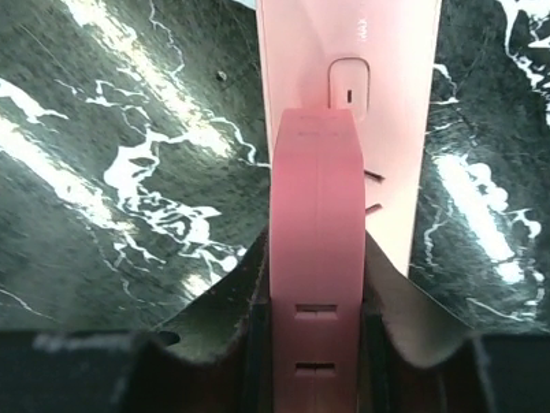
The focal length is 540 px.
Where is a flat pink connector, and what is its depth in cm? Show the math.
Position in the image: (318, 274)
Edge pixels: (268, 273), (363, 273)
Size in pixels = 363 - 268 = 95 px
Actual size ≈ 1.7 cm
Depth = focal length * actual size / size in pixels = 540 * 1.7 / 95 = 9.7 cm
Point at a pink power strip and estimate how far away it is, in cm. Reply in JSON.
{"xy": [391, 41], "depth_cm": 13.1}
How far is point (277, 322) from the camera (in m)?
0.101
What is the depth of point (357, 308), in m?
0.100
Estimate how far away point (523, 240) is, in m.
0.222
